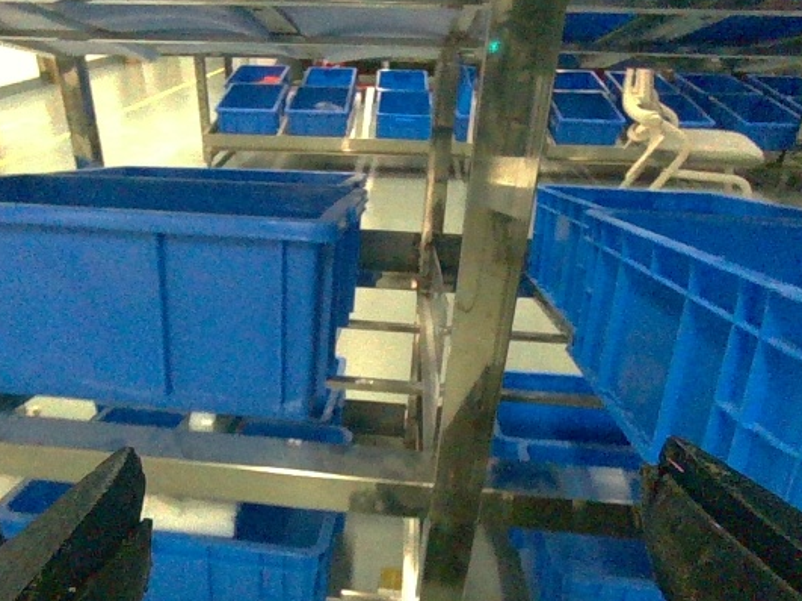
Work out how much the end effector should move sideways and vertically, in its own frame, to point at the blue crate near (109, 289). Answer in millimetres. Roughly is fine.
The alignment correction needed for the blue crate near (109, 289) in the end effector's frame is 196 millimeters to the left and 149 millimeters down.
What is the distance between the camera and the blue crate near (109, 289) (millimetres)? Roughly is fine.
The blue crate near (109, 289) sits about 492 millimeters away.
